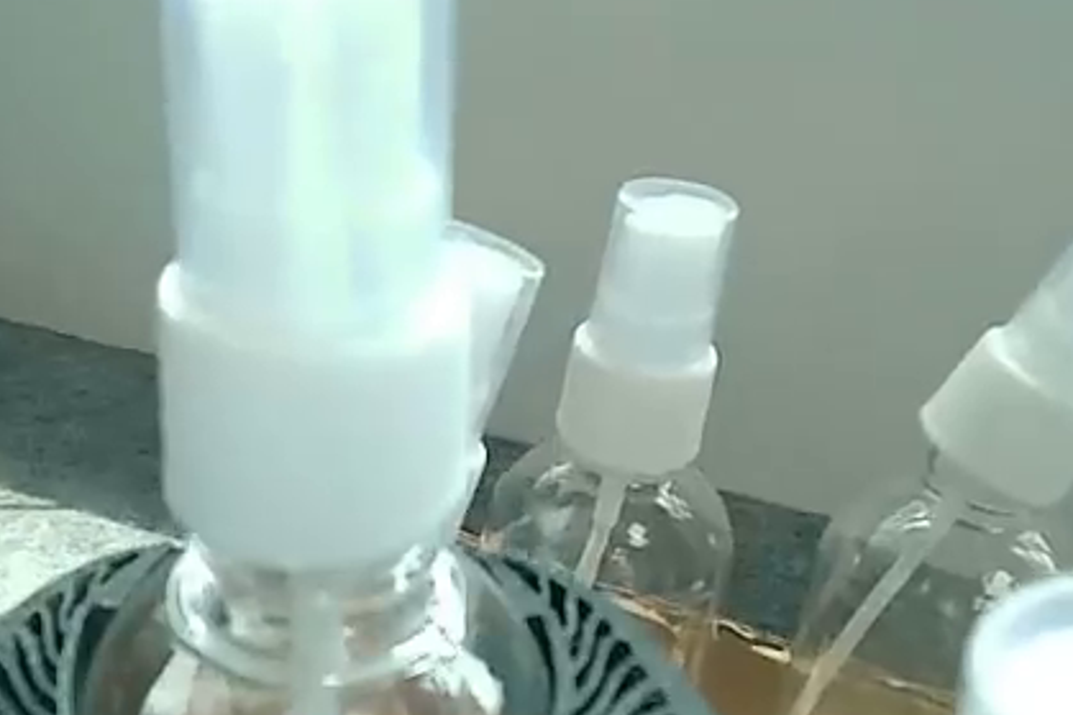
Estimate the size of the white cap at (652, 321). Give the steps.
Physical size ≈ 4.4 cm
Edges: (618, 470), (685, 182)
Size in the image = sqrt((685 - 618)^2 + (470 - 182)^2) = 296 px
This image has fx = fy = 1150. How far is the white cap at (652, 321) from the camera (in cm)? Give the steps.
Distance = focal length * physical size / size in the image = 1150 * 4.4 / 296 = 17.1 cm
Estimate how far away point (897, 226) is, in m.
0.326
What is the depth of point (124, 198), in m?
0.423
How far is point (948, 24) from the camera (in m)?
0.302
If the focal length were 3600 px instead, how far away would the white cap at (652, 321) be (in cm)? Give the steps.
Distance = focal length * physical size / size in the image = 3600 * 4.4 / 296 = 53.5 cm
